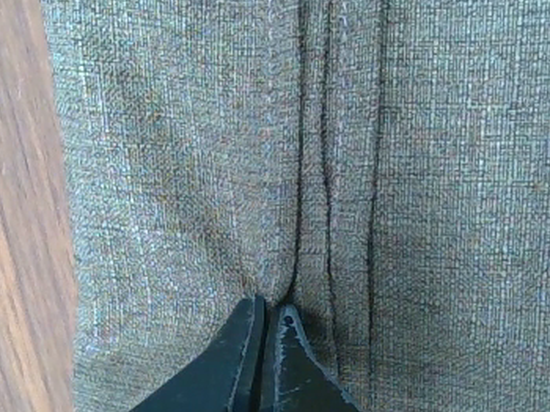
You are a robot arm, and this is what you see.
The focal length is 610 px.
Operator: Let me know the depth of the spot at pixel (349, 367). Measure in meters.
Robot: 0.141
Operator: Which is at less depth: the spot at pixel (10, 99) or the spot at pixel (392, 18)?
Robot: spot at pixel (392, 18)
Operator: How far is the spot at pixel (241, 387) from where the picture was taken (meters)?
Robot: 0.092
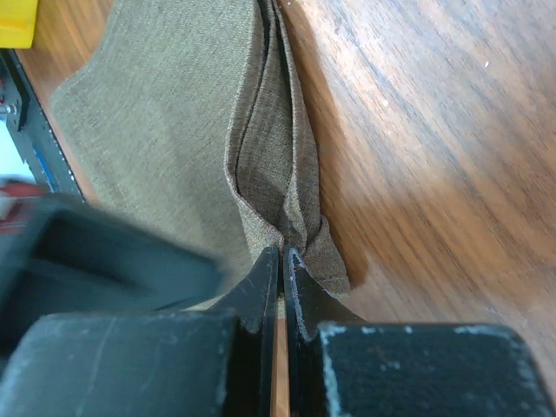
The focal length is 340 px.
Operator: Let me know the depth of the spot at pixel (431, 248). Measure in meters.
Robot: 0.144
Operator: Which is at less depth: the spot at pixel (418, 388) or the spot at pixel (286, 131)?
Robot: spot at pixel (418, 388)
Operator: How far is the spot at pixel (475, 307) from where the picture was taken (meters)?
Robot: 0.138
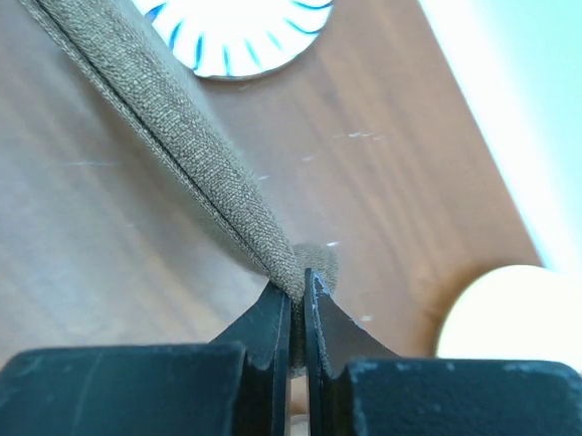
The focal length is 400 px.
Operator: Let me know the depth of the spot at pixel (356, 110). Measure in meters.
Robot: 0.391
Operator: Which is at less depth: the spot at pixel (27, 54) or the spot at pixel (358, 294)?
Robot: spot at pixel (27, 54)
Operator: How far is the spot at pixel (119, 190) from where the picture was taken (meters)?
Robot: 0.333
